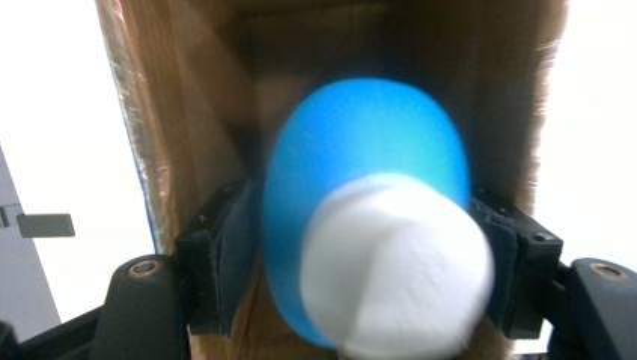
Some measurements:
Query: Could you estimate how far the spot at (133, 65) is from the camera?
A. 13.5 cm
B. 24.7 cm
C. 7.4 cm
D. 45.1 cm
Result: C.
Query: Can you tell how far the spot at (205, 20) is from the camera?
A. 18.4 cm
B. 12.5 cm
Result: B.
Query: Please tell me the depth of the spot at (488, 92) as seen from the camera.
A. 9.7 cm
B. 4.9 cm
Result: A.
Query: camera to the spot at (353, 14) distance pls
A. 21.8 cm
B. 8.5 cm
C. 13.6 cm
Result: A.
Query: Which is the far one, the spot at (451, 85) or the spot at (286, 64)?
A. the spot at (451, 85)
B. the spot at (286, 64)
Result: B.
Query: Please tell me the depth of the spot at (618, 20) as seen from the camera.
A. 22.2 cm
B. 42.9 cm
Result: A.
